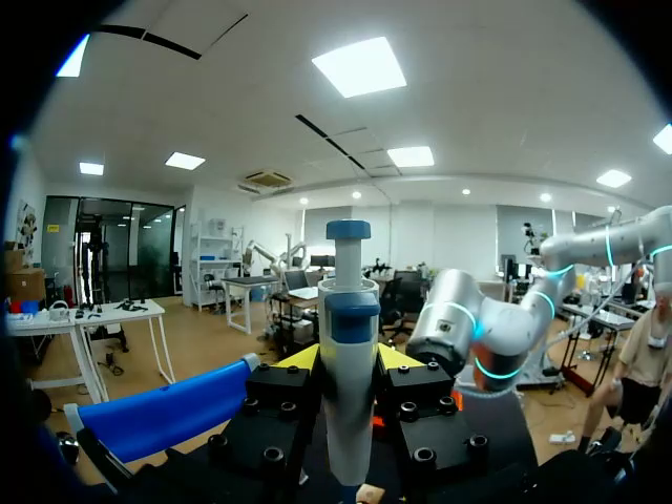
The surface at (380, 257) appears at a camera distance of 17.9 feet.
The surface at (278, 79) sits 4.4 feet from the camera.
The surface at (478, 103) sits 4.6 feet from the camera.
The 3D distance between the surface at (300, 345) and the surface at (218, 392) comes to 8.2 feet.
